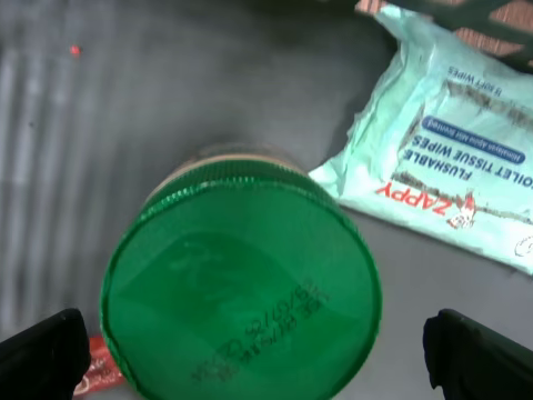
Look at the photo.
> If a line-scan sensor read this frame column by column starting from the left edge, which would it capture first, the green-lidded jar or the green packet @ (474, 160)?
The green-lidded jar
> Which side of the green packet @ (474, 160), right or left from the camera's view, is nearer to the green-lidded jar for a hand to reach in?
Left
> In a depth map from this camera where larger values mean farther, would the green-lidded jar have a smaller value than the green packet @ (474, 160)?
Yes
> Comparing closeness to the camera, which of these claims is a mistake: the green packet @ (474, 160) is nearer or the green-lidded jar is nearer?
The green packet is nearer
